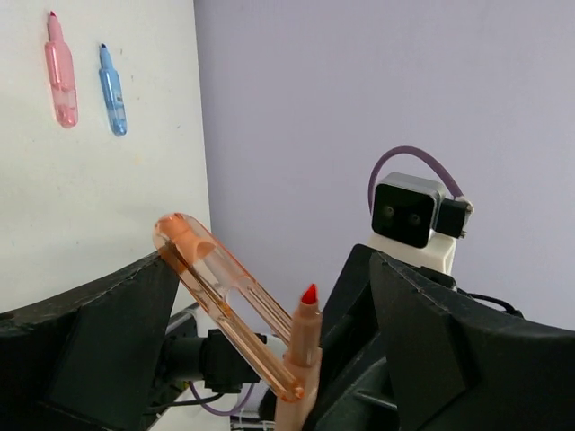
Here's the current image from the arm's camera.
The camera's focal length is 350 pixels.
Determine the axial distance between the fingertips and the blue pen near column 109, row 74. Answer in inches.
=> 13.4 in
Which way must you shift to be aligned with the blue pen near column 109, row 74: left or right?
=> Left
